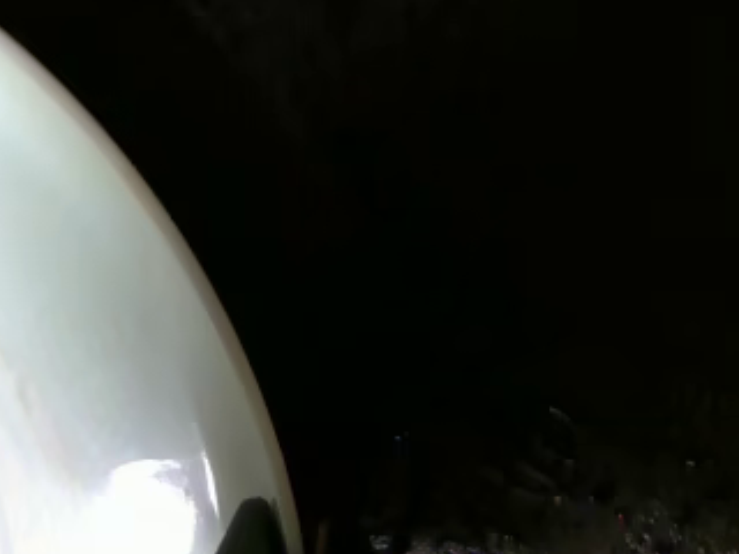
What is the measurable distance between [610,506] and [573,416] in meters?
0.013

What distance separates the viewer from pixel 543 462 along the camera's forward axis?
0.098 meters

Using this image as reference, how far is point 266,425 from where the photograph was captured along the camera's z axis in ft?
0.319

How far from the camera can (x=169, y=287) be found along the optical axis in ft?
0.321

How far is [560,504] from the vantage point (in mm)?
99

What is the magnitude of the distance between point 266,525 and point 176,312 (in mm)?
31

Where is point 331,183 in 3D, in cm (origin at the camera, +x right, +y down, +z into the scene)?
(-0.5, -1.2, 9.5)

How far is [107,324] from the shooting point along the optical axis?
0.100m

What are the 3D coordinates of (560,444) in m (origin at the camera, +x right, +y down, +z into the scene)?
(0.023, 0.021, 0.098)

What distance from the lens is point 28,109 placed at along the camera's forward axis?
9.5 cm

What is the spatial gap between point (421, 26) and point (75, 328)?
6.1cm

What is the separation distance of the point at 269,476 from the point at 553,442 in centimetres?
3.6

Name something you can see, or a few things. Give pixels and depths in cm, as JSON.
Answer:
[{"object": "wet tray", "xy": [698, 333], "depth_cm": 9.4}]

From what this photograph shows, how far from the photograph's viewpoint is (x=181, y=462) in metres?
0.102

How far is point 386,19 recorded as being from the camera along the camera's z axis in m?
0.091
